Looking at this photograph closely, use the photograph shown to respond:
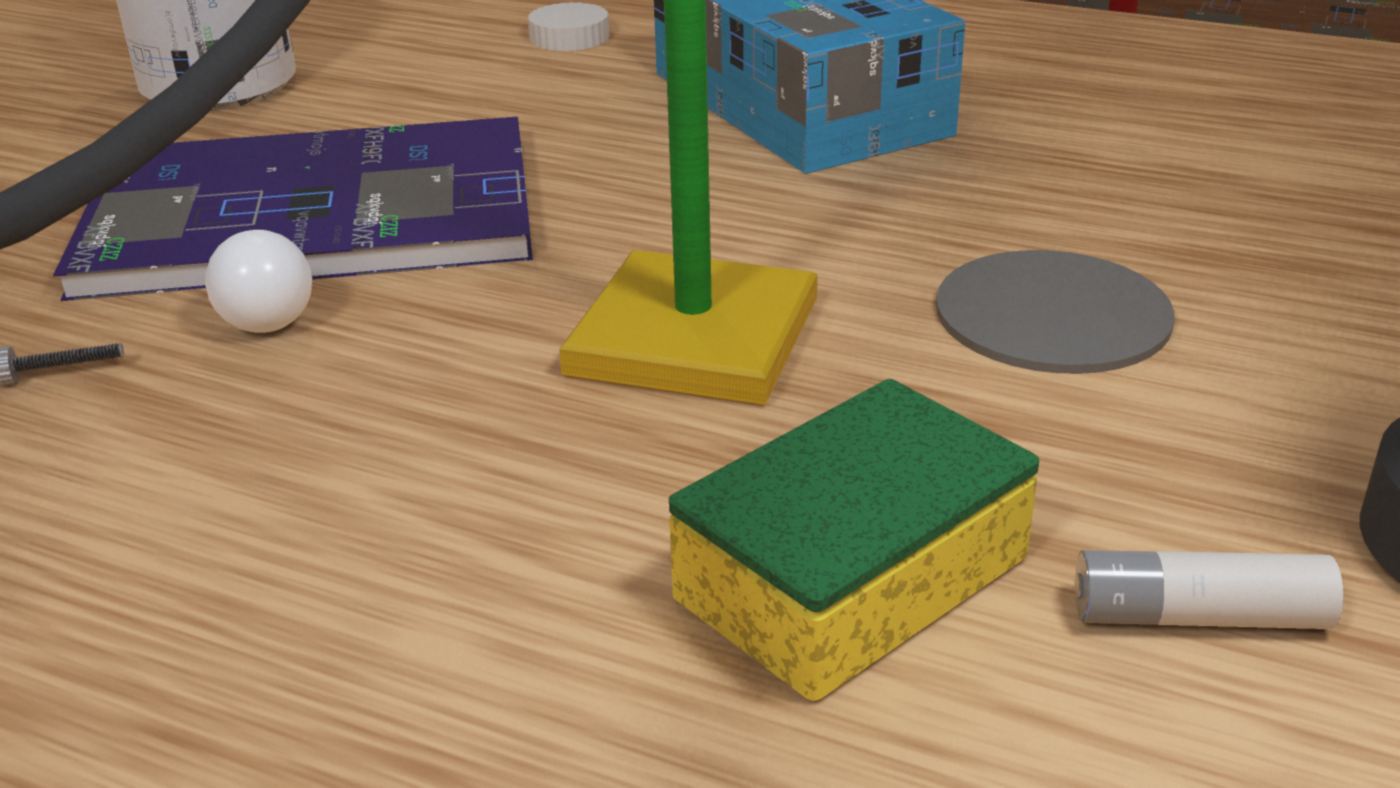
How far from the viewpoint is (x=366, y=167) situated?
0.671m

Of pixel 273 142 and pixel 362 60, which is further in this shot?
pixel 362 60

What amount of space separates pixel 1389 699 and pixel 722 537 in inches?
7.31

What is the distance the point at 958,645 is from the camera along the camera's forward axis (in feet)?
1.353

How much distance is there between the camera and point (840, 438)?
433 mm

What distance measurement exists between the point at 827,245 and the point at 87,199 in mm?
435

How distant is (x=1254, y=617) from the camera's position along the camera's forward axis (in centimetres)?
40.6

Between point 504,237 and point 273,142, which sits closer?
point 504,237

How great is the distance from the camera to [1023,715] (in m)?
0.389

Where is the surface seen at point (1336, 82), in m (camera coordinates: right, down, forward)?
(0.338, -0.165, 0.766)

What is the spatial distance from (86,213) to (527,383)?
0.242 m

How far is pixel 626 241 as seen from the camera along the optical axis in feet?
2.066

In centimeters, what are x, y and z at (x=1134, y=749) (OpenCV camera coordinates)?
(11.4, 9.3, 37.8)

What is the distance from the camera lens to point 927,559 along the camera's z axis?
40.1cm

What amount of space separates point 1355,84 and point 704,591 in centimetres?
53.8

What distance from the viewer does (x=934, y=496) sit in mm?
408

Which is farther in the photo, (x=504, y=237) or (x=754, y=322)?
(x=504, y=237)
